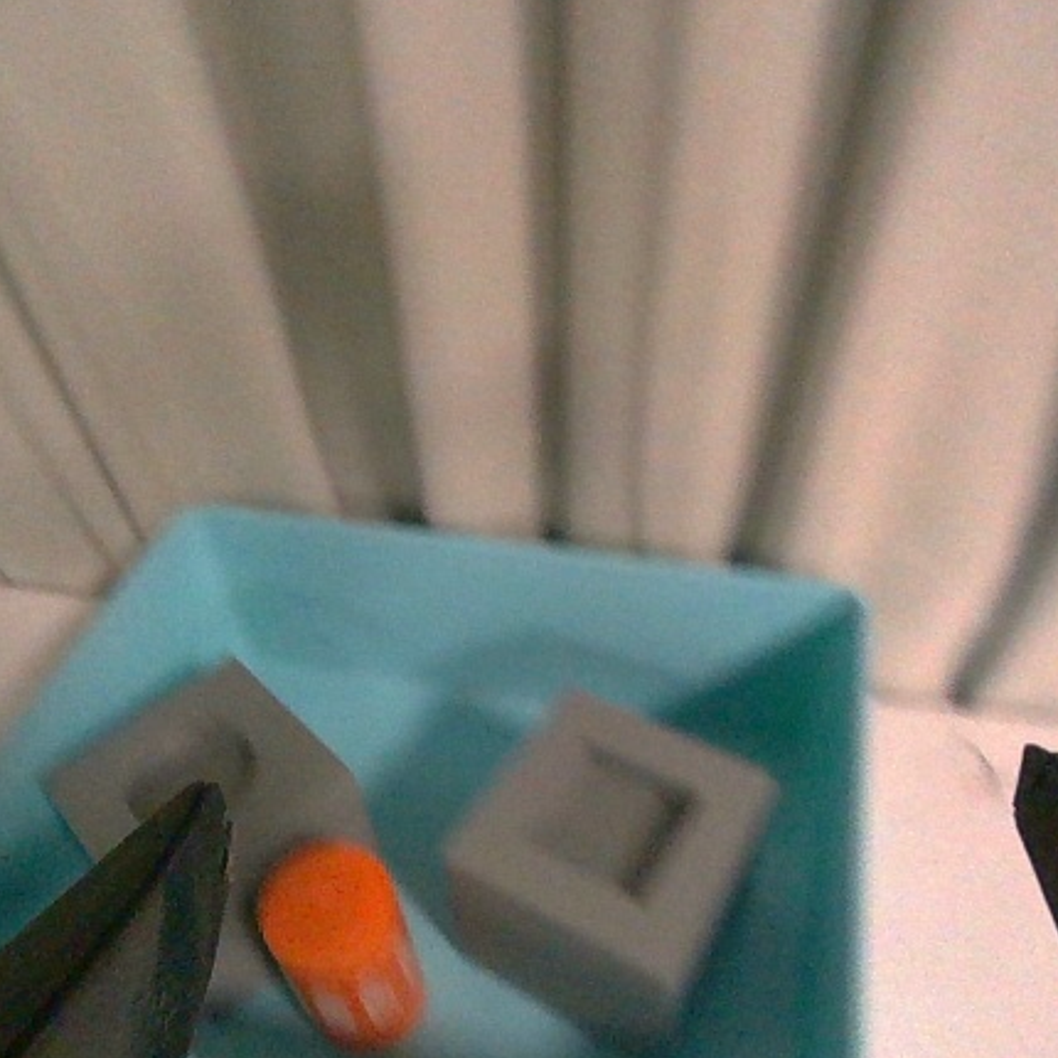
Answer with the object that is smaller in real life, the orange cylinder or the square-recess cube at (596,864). The orange cylinder.
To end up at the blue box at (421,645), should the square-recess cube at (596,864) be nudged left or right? Left.
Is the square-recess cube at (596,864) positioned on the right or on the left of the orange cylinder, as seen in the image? Right.
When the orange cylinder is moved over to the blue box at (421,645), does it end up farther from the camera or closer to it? Farther.
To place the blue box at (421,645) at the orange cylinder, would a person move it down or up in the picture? Down.
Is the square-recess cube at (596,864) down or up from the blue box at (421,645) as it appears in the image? Down.
